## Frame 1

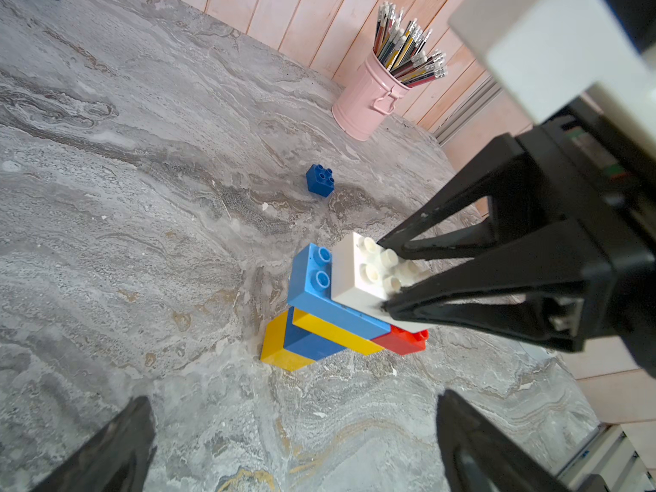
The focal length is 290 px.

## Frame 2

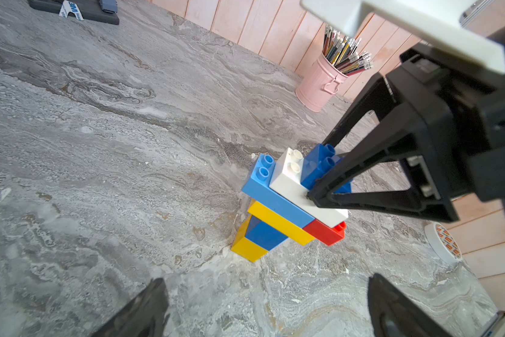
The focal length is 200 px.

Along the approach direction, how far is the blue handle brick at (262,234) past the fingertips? 8.3cm
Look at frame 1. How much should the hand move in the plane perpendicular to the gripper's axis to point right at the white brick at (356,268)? 2.8cm to the right / 1.6cm up
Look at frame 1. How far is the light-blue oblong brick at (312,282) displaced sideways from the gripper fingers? 0.8cm to the right
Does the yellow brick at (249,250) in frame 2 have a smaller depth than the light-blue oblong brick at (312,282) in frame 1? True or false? False
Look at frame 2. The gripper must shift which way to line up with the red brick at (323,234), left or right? Right
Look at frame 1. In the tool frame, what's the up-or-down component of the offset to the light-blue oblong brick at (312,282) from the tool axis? 0.5cm up
